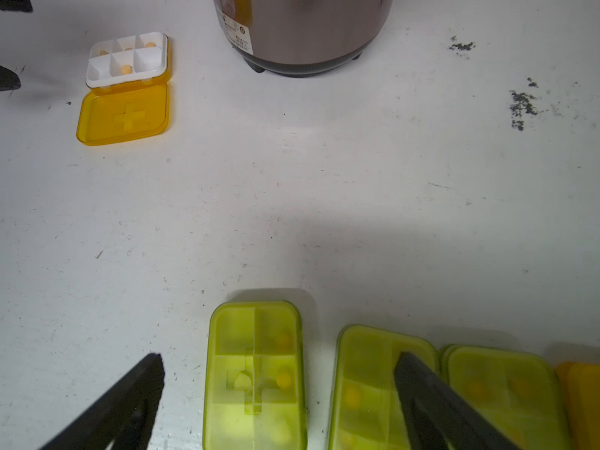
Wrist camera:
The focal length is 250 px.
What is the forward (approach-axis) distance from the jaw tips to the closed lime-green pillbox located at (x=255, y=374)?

51 mm

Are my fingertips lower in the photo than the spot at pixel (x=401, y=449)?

no

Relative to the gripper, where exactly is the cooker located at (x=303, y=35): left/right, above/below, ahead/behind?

right by 19 mm; up by 126 mm; forward by 201 mm

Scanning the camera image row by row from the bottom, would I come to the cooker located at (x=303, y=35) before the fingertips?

no

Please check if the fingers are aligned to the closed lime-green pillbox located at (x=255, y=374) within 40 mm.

no

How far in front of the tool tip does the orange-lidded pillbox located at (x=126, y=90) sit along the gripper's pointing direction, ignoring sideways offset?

263 mm

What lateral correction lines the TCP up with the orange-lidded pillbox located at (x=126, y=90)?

left by 181 mm

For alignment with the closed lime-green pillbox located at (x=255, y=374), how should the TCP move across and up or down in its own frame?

left by 18 mm; down by 80 mm

